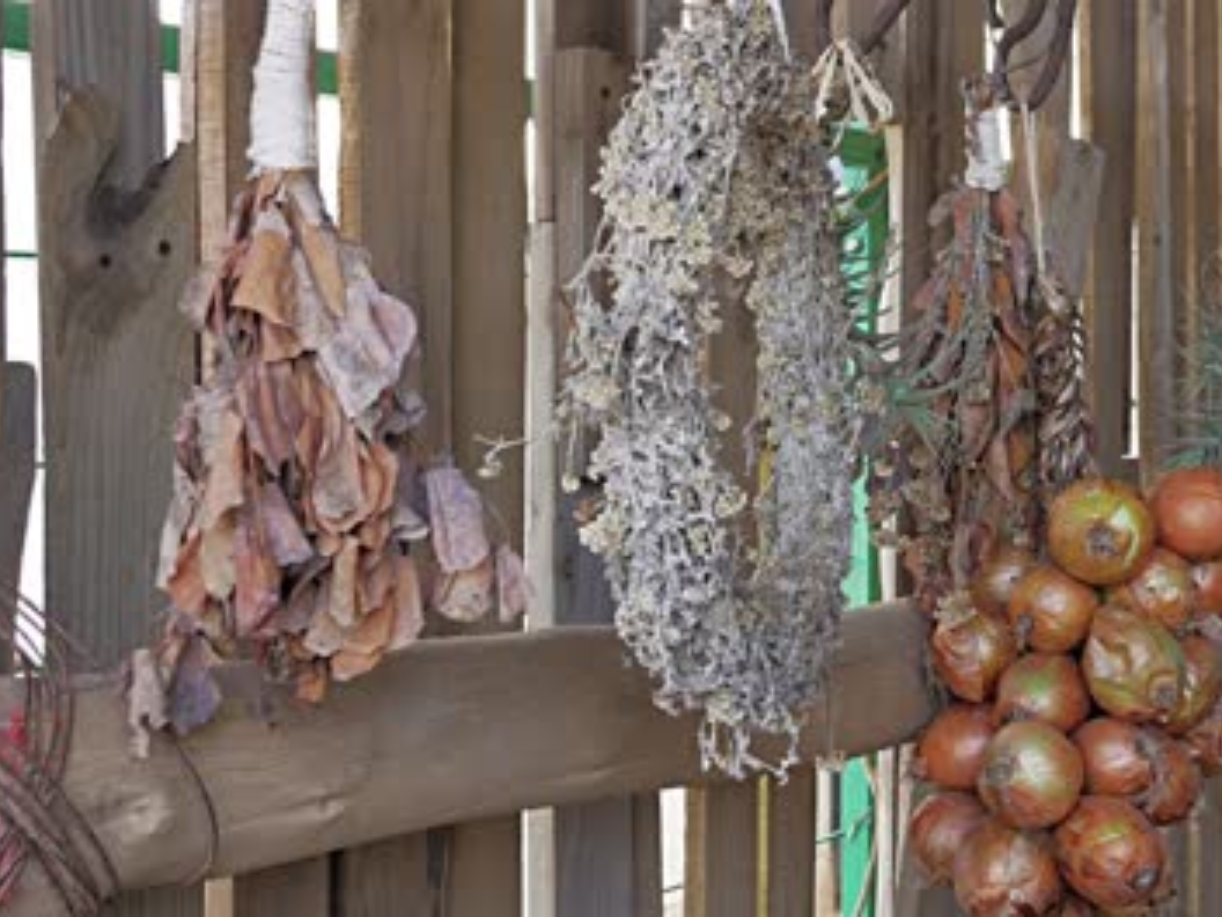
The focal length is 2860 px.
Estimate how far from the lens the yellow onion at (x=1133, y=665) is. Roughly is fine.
about 6 feet
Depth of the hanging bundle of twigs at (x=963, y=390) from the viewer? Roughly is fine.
about 6 feet
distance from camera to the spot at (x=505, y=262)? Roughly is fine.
about 6 feet
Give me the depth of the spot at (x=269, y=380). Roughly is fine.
about 5 feet
